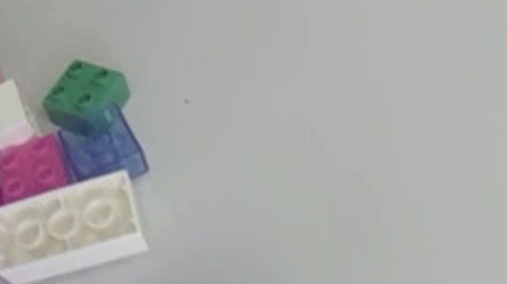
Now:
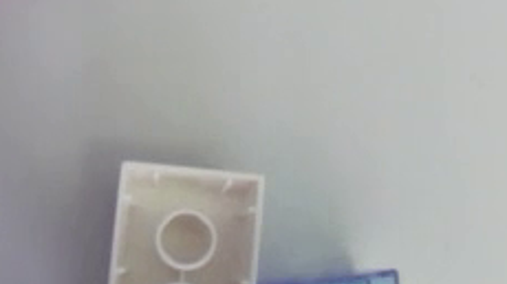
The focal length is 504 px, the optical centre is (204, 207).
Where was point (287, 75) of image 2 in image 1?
out of view
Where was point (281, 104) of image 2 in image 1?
out of view
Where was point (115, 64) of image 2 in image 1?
out of view
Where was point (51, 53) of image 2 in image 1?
out of view
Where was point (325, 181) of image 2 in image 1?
out of view
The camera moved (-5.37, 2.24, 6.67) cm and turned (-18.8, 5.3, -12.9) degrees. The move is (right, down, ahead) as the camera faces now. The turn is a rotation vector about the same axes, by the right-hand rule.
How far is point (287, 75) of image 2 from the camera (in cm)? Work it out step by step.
Same point in image 1: out of view, so can't triangulate
Depth by eye: about 13.9 cm
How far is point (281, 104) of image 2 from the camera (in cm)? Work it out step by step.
Same point in image 1: out of view, so can't triangulate
Depth by eye: about 13.8 cm
